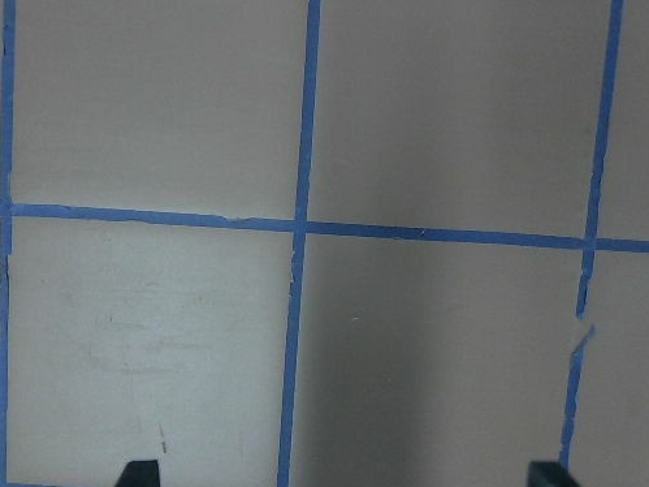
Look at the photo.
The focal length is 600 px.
the spot at pixel column 156, row 443 distance to camera ... 19.7 in
distance camera to the spot at pixel column 454, row 451 ... 20.3 in
straight-line distance the spot at pixel column 329, row 276 to the spot at pixel column 454, row 451 ... 7.3 in
lens-to-spot at pixel column 180, row 182 distance ... 19.1 in
true distance the spot at pixel column 156, row 396 to the spot at pixel column 156, row 443 ... 1.6 in
